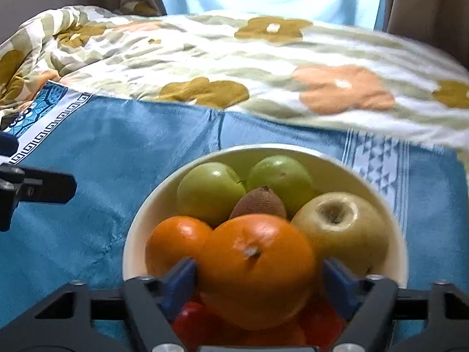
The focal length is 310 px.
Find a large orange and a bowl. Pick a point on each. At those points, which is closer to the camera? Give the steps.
Large orange: at (256, 263), depth ≈ 12.5 cm
Bowl: at (331, 175), depth ≈ 26.0 cm
Compare the depths: 12.5 < 26.0
Answer: large orange
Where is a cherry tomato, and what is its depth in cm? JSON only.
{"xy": [320, 322], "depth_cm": 16.7}
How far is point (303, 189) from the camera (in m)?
0.230
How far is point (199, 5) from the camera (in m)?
1.489
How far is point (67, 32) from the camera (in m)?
1.075
